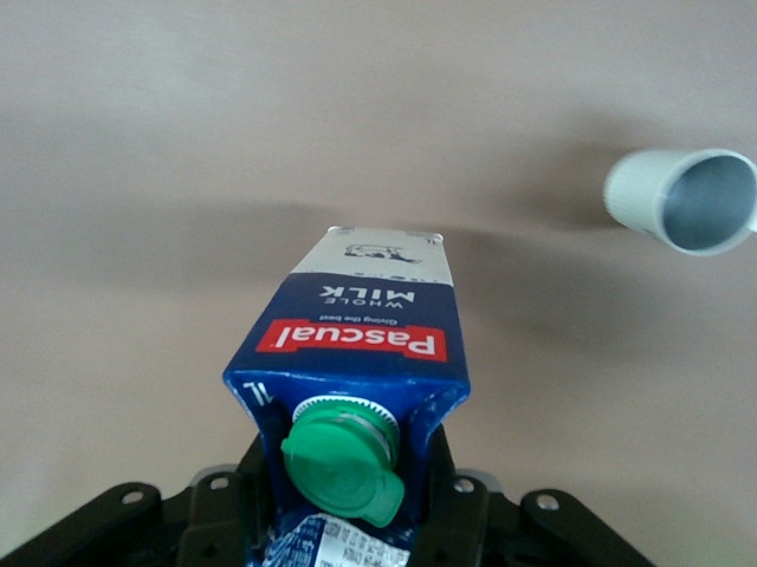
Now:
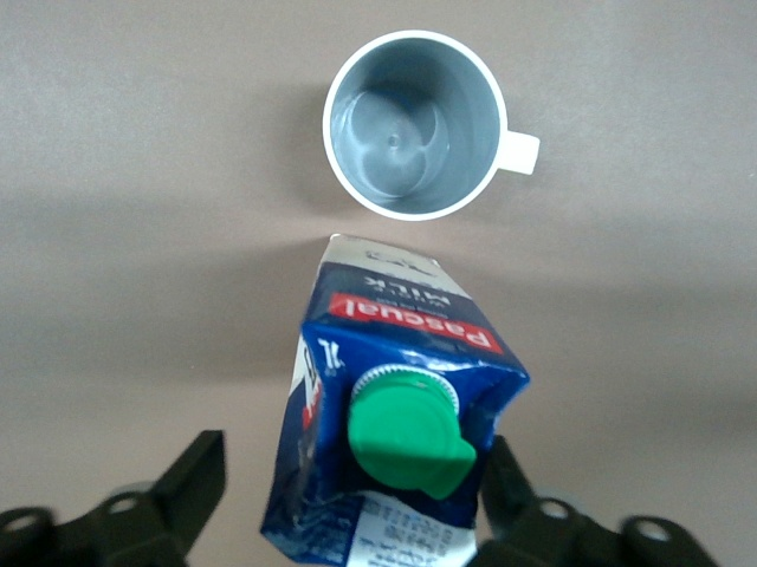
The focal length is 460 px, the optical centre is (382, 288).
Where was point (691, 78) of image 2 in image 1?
out of view
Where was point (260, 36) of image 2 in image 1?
[577, 112]
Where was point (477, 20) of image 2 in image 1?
[719, 116]
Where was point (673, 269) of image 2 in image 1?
out of view
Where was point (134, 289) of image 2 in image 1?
[451, 263]
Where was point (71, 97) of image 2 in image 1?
[449, 138]
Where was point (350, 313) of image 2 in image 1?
moved
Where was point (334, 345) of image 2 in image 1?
moved
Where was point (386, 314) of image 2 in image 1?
moved
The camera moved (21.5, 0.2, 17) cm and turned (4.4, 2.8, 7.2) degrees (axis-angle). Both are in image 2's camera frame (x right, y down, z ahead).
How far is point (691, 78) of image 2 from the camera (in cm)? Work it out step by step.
In image 1: out of view, so can't triangulate
Depth ≈ 30.1 cm
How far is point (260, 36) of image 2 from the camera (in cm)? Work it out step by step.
In image 1: (577, 112)
Lens distortion: small
With the camera's turn undone = (577, 112) rotated by (-4.4, -2.8, -7.2) degrees = (526, 134)
Disparity in x = 526 - 260 = 266 px
Pixels from centre = 526 - 382 = 144 px
Depth = (focal length * move right - pixels from centre * move ahead) / disparity = (460 * 21.5 - 144 * 17) / 266 = (9890 - 2448) / 266 = 7442 / 266 = 28.0 cm
